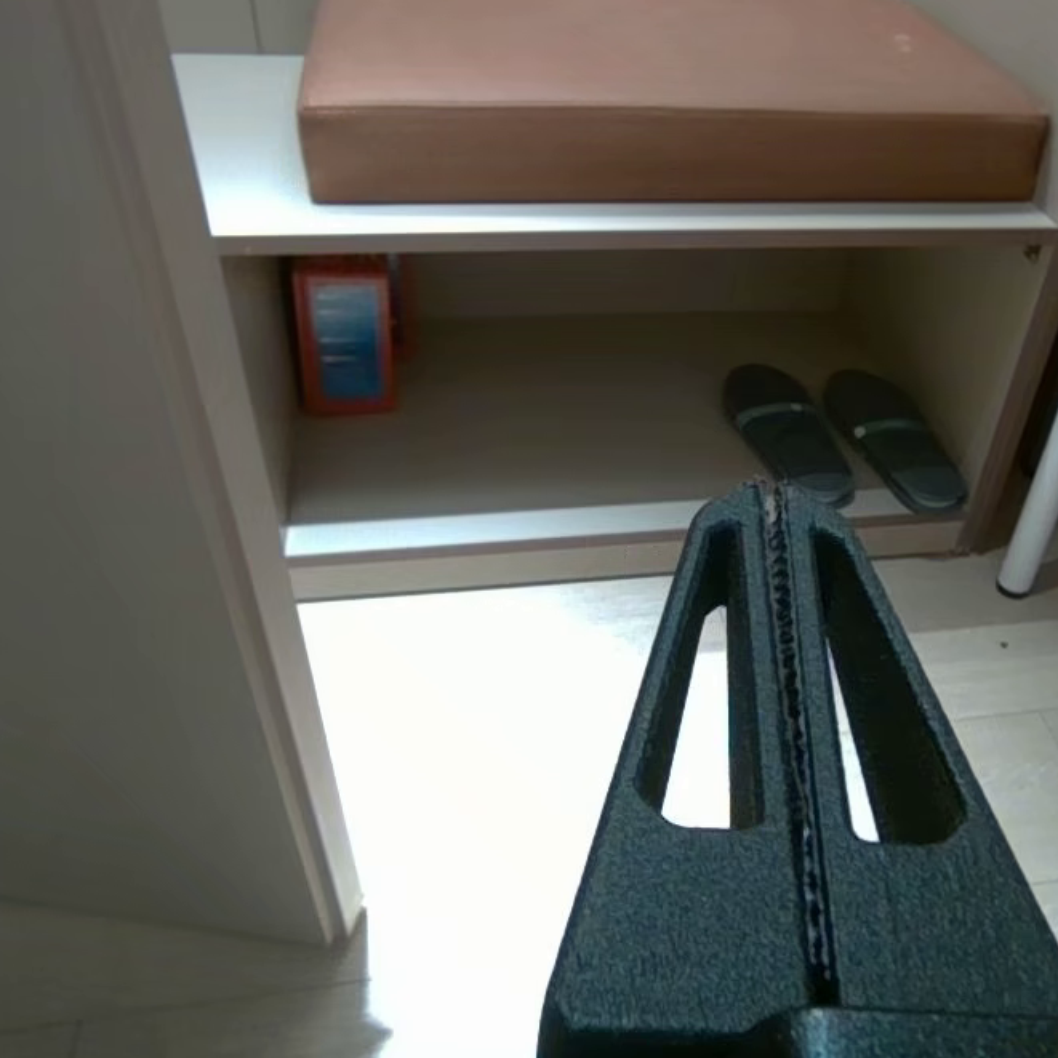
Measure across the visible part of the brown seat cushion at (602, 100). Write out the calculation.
Actual span ≈ 68.4 cm
Edge pixels: (298, 100), (1036, 100)
Span in the image = 1036 - 298 = 738 px
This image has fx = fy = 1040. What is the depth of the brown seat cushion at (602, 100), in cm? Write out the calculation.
Distance from the camera = focal length × actual span / span in the image = 1040 × 68.4 / 738 = 96.4 cm
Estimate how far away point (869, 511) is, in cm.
121.6
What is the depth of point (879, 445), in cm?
127.5
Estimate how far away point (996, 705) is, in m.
1.113
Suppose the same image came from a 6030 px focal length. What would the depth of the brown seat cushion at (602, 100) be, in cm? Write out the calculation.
Distance from the camera = focal length × actual span / span in the image = 6030 × 68.4 / 738 = 558.9 cm
